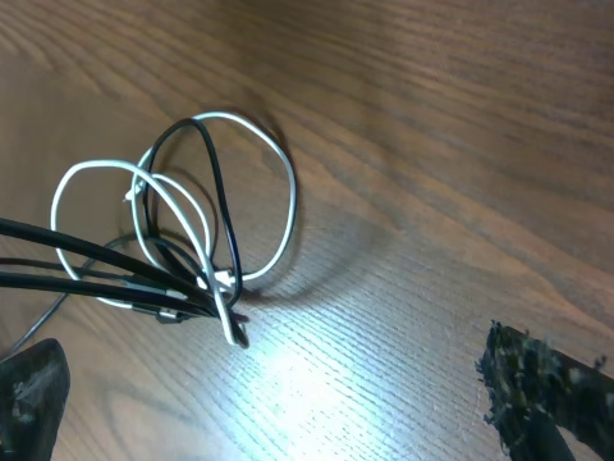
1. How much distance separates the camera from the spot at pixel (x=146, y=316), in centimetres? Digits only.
30.9
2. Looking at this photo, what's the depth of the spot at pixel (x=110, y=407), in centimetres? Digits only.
32.1
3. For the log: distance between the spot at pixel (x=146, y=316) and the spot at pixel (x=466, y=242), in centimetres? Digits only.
23.0
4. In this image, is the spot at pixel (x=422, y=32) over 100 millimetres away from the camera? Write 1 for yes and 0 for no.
1
